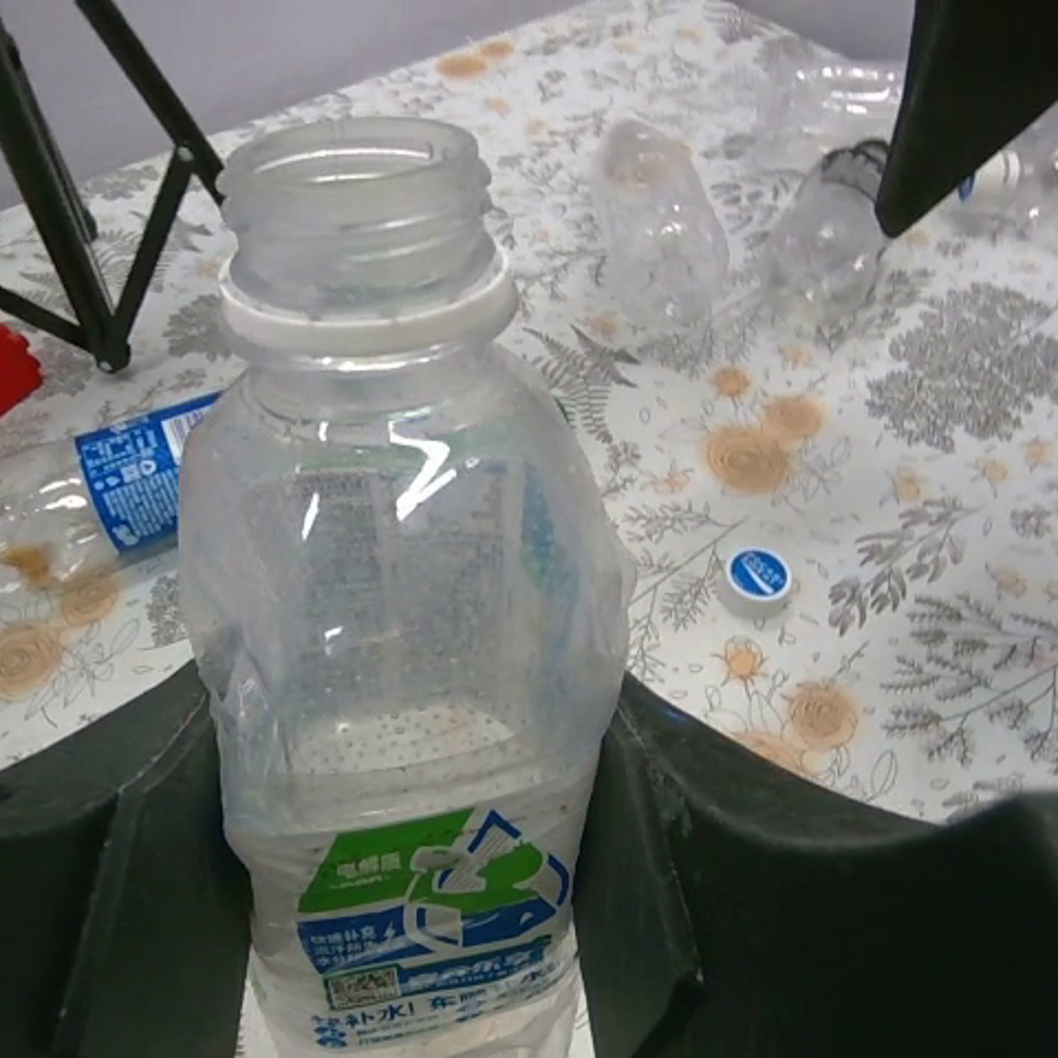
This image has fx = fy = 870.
[request] Compared with the bottle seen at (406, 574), is the cap seen at (754, 585) farther from the camera or closer to it?
[reply] farther
[request] Seen from the wrist camera, is moving the cap seen at (754, 585) toward the bottle a move to the right or to the left?
[reply] left
[request] Would a 47mm gap between the fingers be wide enough for the cap seen at (754, 585)?
[reply] yep
